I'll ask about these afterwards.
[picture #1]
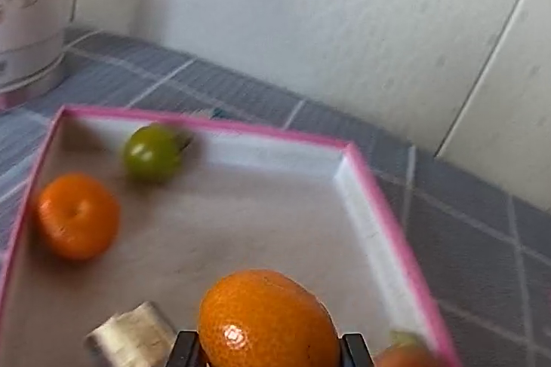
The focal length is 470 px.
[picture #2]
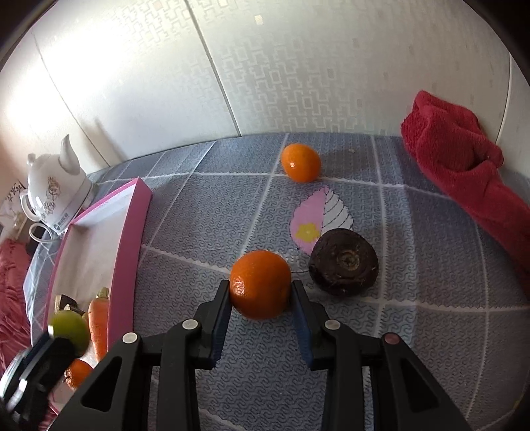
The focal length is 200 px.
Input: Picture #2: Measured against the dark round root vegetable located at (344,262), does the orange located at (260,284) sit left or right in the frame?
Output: Left.
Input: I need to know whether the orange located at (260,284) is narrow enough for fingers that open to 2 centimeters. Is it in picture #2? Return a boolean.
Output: False
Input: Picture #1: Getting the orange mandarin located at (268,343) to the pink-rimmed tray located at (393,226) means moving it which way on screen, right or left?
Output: Right.
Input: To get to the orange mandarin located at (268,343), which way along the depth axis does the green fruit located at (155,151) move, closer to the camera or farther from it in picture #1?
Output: Closer.
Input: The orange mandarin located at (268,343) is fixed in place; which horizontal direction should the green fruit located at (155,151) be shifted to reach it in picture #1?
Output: Right.
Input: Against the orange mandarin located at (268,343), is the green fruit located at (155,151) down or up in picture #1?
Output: Up.
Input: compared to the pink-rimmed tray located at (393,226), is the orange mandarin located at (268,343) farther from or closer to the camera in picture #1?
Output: Closer.
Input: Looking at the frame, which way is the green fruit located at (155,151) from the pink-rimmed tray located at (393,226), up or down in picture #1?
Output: Up.
